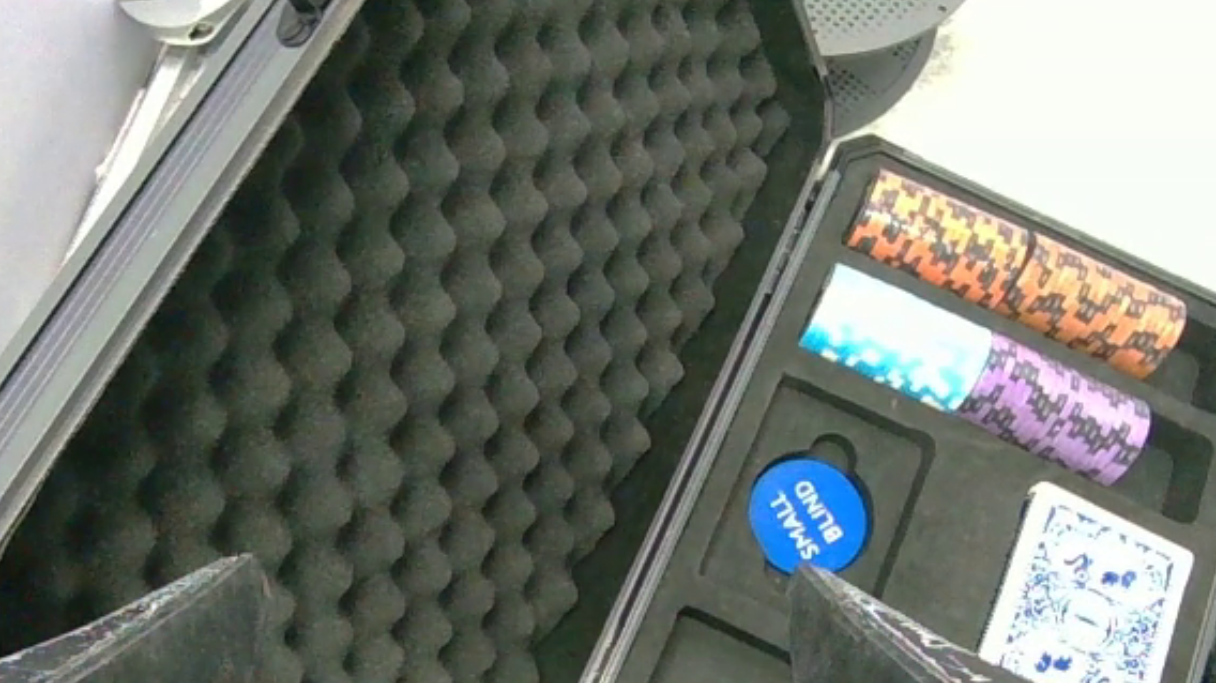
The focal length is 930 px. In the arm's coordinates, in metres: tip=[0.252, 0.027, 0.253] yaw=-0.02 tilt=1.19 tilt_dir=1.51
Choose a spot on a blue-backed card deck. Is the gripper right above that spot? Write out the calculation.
Blue-backed card deck: at (1090, 598)
Where the gripper would land: (494, 678)
Offset right in the picture ≈ 0.223 m
Offset up in the picture ≈ 0.032 m
Picture right, in the arm's axes = (cos(yaw), sin(yaw)) = (cos(-0.02), sin(-0.02)) = (1.000, -0.020)
Picture up, in the arm's axes = (-sin(yaw), cos(yaw)) = (0.020, 1.000)
Move = offset right * picture right + offset up * picture up = 0.223 * (1.000, -0.020) + 0.032 * (0.020, 1.000) = (0.224, 0.028) m
Target = tip + move = (0.252, 0.027) + (0.224, 0.028) = (0.476, 0.055) m
Length of the move = sqrt(0.224^2 + 0.028^2) = 0.226 m
Lined up (within 0.02 m)? 0.226 >= 0.02, so no
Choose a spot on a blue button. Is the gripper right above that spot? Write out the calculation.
Blue button: at (808, 517)
Where the gripper would land: (494, 678)
Offset right in the picture ≈ 0.125 m
Offset up in the picture ≈ 0.068 m
Picture right, in the arm's axes = (cos(yaw), sin(yaw)) = (cos(-0.02), sin(-0.02)) = (1.000, -0.020)
Picture up, in the arm's axes = (-sin(yaw), cos(yaw)) = (0.020, 1.000)
Move = offset right * picture right + offset up * picture up = 0.125 * (1.000, -0.020) + 0.068 * (0.020, 1.000) = (0.126, 0.066) m
Target = tip + move = (0.252, 0.027) + (0.126, 0.066) = (0.378, 0.093) m
Length of the move = sqrt(0.126^2 + 0.066^2) = 0.142 m
Lined up (within 0.02 m)? 0.142 >= 0.02, so no
